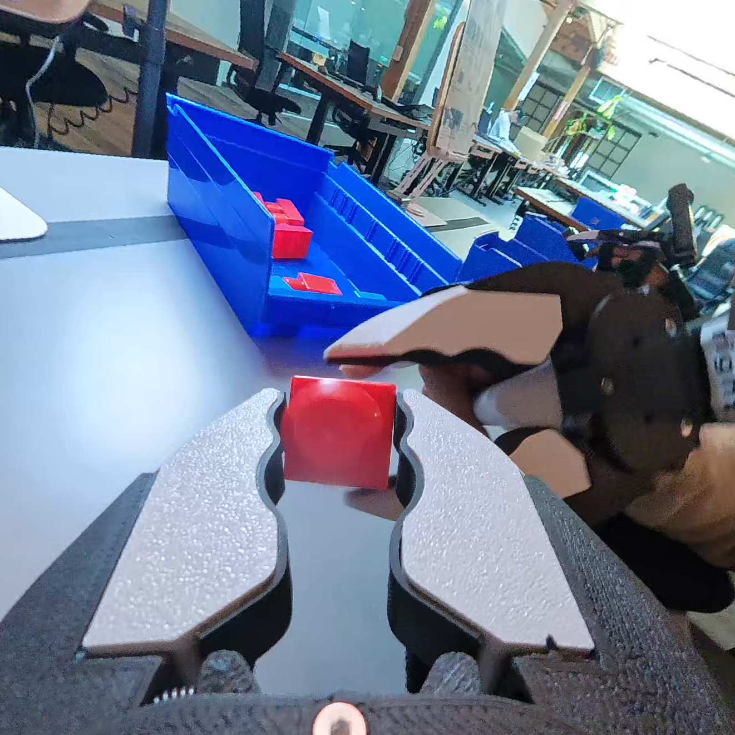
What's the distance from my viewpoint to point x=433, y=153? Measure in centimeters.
It's about 110.4 centimeters away.
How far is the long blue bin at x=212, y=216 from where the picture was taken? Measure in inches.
Somewhere near 16.6 inches.
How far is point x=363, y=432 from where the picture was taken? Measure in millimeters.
112 millimeters.
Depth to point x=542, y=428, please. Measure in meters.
The depth is 0.168 meters.
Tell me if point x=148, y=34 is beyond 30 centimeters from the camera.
yes
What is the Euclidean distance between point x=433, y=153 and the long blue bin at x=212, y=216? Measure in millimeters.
The distance is about 814 millimeters.
